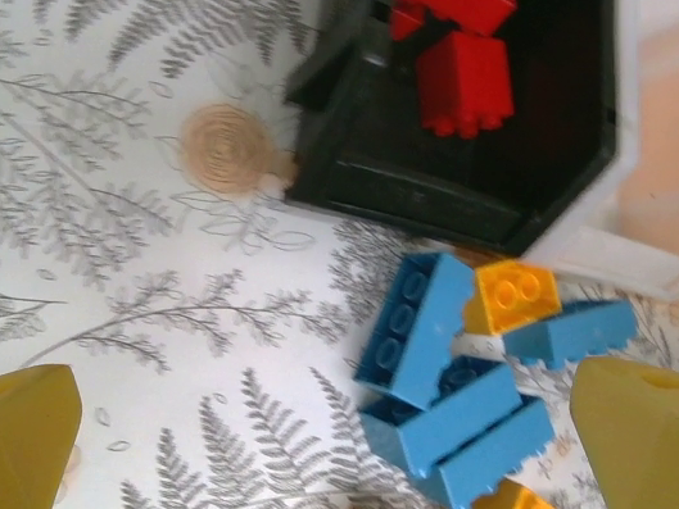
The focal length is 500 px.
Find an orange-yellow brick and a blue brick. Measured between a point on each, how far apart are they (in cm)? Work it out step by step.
Orange-yellow brick: at (517, 294), depth ≈ 24.1 cm
Blue brick: at (406, 355), depth ≈ 19.9 cm
Offset across the image ≈ 6.4 cm
Depth offset = 24.1 - 19.9 = 4.2 cm
Straight-line distance = √(offset across the image² + depth offset²) = √(6.4² + 4.2²) = 7.7 cm
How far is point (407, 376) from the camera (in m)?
0.197
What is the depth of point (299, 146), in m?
0.228
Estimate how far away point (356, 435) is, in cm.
21.7
